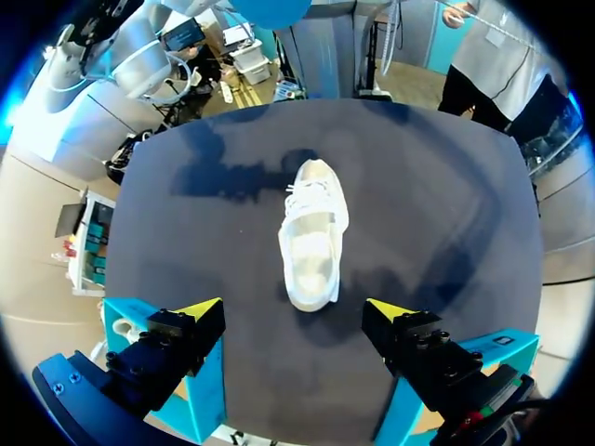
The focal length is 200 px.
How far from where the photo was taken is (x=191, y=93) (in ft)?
5.025

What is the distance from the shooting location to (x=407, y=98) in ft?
4.257

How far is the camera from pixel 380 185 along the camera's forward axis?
39.5 cm

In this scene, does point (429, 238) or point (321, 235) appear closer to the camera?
point (321, 235)

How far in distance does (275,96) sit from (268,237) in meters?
1.088

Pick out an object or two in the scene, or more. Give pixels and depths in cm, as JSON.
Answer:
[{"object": "shoe", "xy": [310, 241], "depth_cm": 29.8}]

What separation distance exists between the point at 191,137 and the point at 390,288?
718 millimetres

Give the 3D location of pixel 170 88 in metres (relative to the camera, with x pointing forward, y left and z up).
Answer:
(1.210, 1.170, 1.304)

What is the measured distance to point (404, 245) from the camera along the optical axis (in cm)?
35.7

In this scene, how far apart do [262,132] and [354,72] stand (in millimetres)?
574

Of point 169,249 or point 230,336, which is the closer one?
point 230,336

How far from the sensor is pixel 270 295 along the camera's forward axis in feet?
1.271

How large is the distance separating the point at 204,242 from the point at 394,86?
2.040m

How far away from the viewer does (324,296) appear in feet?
0.907

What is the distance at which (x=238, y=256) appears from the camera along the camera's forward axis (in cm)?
41.9

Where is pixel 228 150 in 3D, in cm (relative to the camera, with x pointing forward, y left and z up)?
(49.7, 18.8, 21.7)

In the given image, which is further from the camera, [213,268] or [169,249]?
[169,249]

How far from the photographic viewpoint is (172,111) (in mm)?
1593
